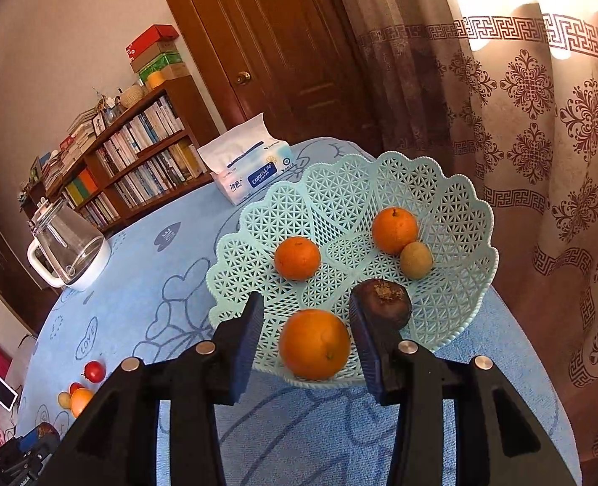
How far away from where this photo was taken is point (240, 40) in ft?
3.136

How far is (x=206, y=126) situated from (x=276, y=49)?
0.531m

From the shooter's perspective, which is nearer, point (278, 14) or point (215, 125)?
point (278, 14)

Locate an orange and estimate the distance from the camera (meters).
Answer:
(315,344), 0.098 meters

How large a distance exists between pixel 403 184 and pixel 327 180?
0.079 m

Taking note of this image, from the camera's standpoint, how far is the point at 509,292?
0.611m

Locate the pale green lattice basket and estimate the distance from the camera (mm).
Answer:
(454,194), 176 mm

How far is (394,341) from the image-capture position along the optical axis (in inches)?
3.15

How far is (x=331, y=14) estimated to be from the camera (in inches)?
33.27

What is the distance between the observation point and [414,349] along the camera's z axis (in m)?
0.073

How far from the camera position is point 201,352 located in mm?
74

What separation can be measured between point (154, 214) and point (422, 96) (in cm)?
85.9

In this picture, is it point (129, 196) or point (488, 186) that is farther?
point (129, 196)

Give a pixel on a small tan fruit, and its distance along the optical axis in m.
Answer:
[416, 259], 0.176 m

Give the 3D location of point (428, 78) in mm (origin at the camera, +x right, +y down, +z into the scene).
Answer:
(415, -525, 630)

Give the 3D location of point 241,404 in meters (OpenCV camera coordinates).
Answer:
(-0.044, 0.121, 0.163)

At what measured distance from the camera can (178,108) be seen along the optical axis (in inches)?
39.03

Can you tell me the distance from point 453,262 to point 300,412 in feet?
0.491

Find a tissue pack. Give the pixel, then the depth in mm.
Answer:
[252,169], 386 mm

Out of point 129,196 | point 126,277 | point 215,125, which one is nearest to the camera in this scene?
point 126,277

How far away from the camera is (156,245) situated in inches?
16.25
